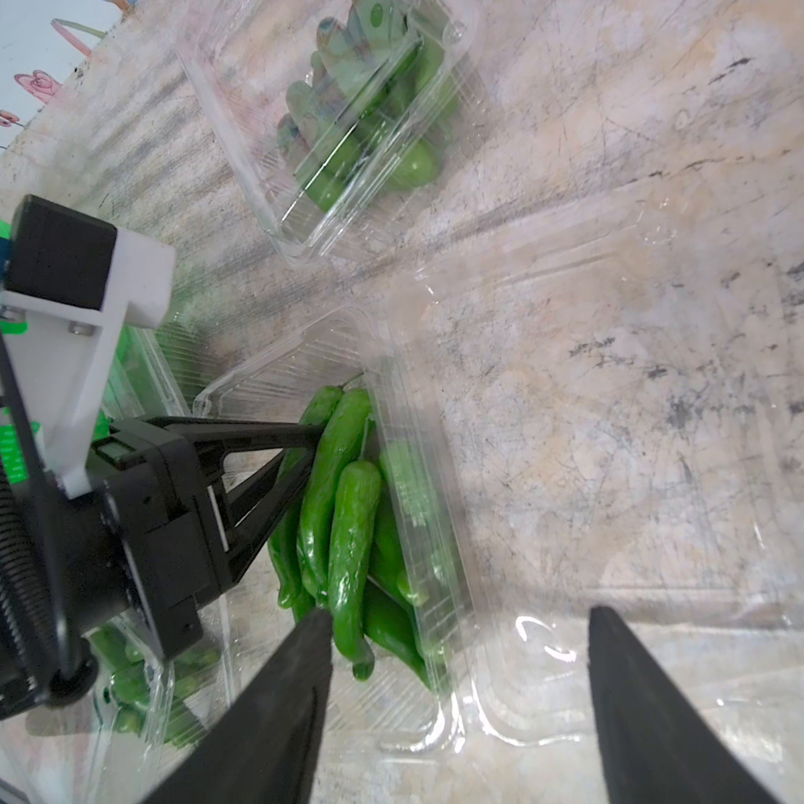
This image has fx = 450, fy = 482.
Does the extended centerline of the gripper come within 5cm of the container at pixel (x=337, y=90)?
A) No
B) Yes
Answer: A) No
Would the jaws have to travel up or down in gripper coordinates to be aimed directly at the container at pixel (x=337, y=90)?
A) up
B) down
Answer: A) up
